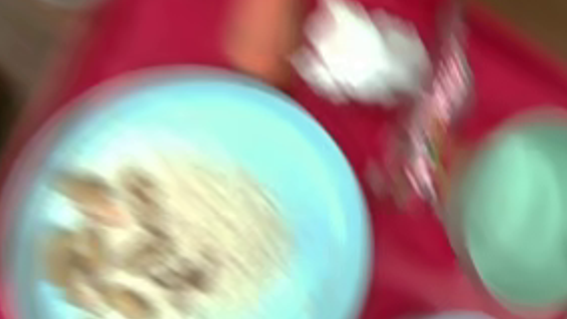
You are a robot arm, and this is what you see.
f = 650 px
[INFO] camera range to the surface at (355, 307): 374 millimetres
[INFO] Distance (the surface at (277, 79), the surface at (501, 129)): 163 millimetres
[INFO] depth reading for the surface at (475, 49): 416 millimetres
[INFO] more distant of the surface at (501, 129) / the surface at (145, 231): the surface at (501, 129)
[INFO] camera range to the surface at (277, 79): 361 millimetres
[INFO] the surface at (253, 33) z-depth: 348 millimetres
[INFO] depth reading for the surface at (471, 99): 412 millimetres
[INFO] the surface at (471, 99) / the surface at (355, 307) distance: 154 millimetres
